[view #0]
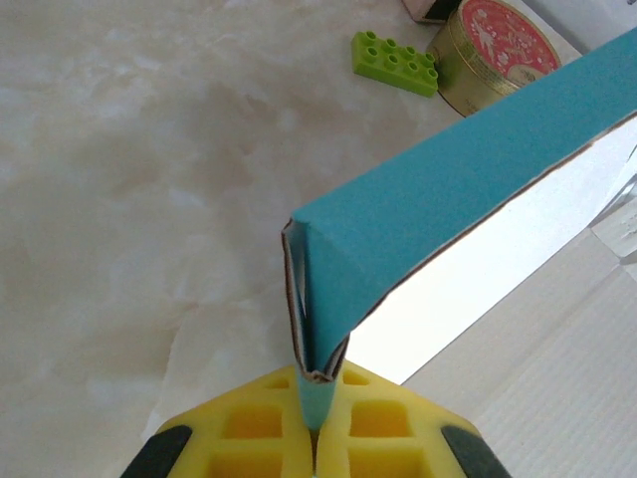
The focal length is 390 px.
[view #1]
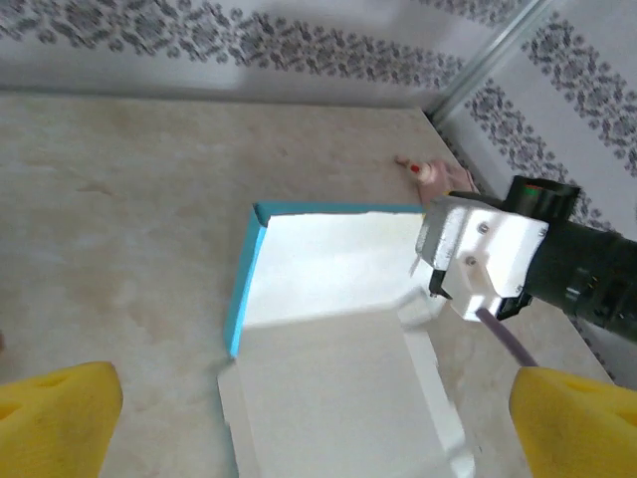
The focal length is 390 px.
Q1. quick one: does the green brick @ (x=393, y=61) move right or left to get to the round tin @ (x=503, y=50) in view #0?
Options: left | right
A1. right

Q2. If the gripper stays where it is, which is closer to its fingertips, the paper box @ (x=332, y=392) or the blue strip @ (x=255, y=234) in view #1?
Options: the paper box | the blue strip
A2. the blue strip

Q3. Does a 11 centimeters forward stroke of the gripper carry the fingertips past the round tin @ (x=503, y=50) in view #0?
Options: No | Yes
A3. No

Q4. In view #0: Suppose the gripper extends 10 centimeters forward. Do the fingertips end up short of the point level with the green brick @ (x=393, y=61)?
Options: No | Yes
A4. Yes

